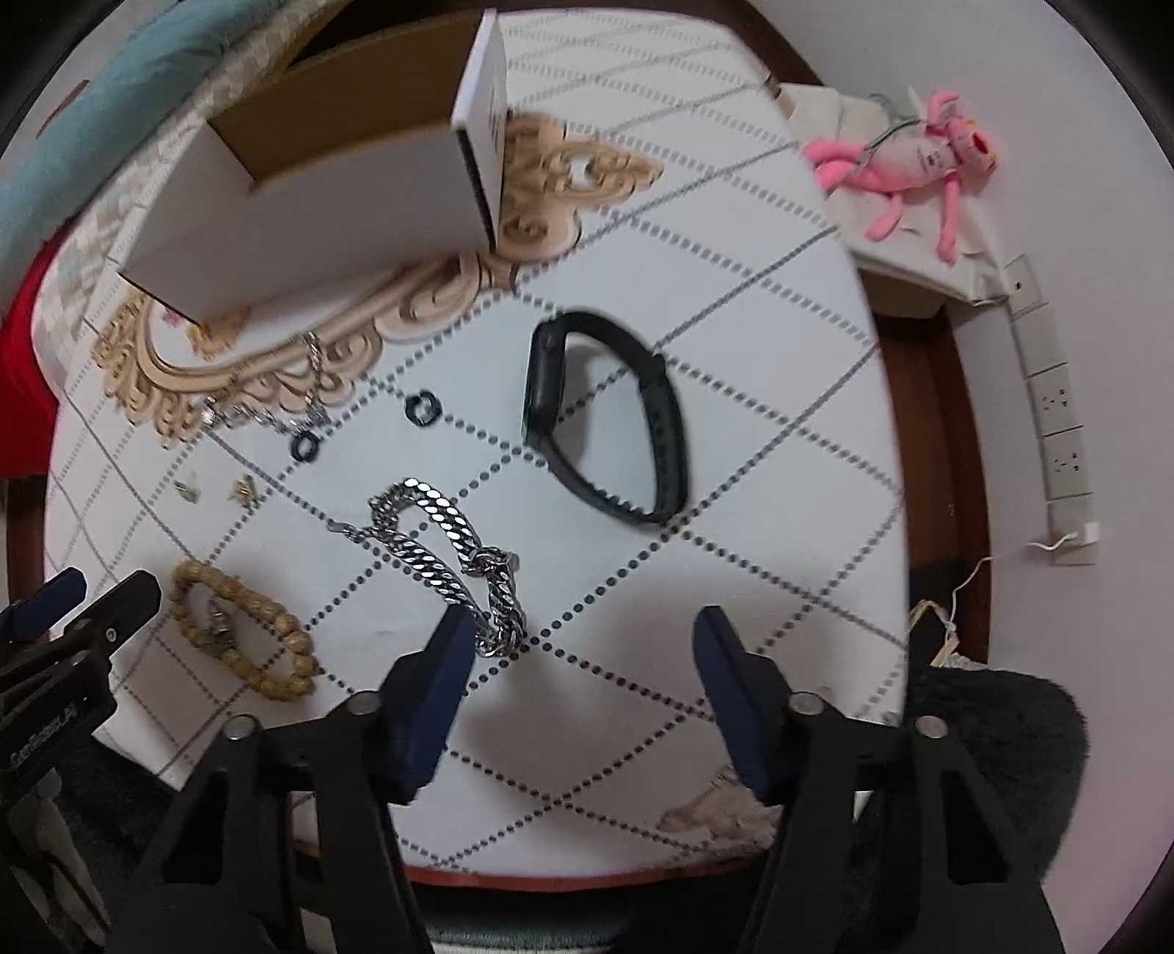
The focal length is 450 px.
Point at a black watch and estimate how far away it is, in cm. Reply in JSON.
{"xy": [548, 346], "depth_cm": 13.1}
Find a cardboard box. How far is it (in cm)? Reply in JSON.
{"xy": [365, 160], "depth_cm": 10.2}
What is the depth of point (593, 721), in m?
0.149
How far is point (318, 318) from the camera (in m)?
0.166
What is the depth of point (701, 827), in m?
0.143
